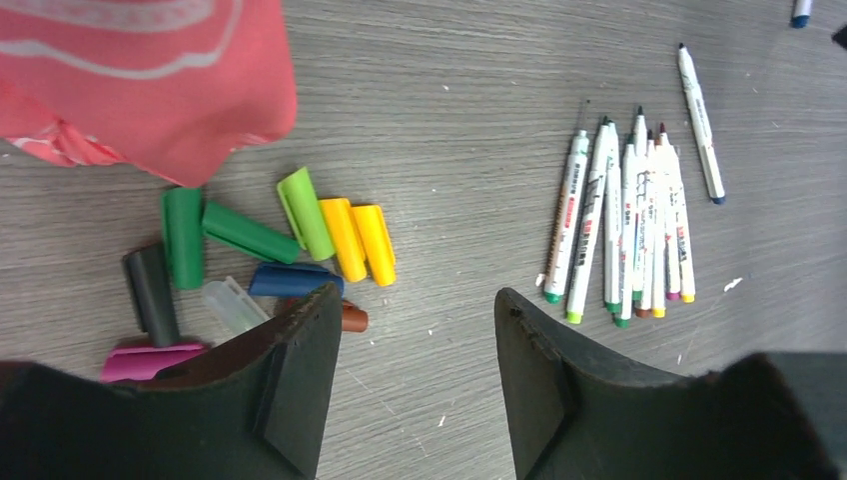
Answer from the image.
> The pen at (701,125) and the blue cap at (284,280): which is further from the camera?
pen
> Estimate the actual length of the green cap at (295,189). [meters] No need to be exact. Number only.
0.04
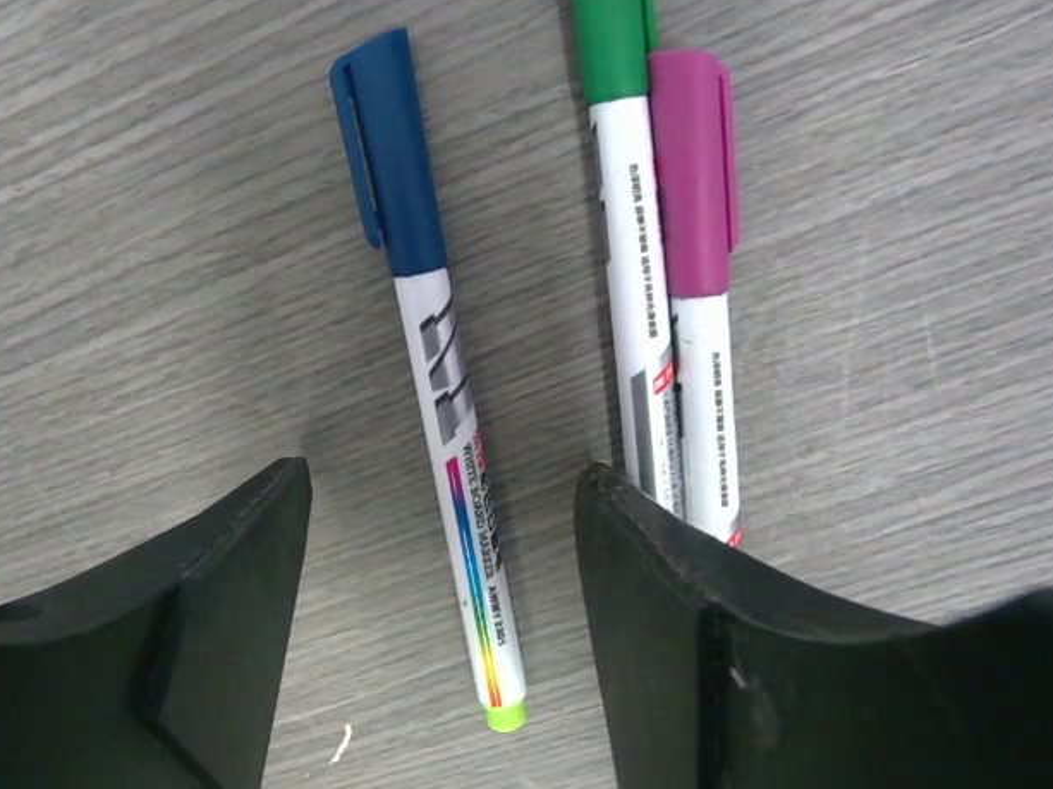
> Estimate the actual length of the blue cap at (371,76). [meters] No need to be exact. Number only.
0.04
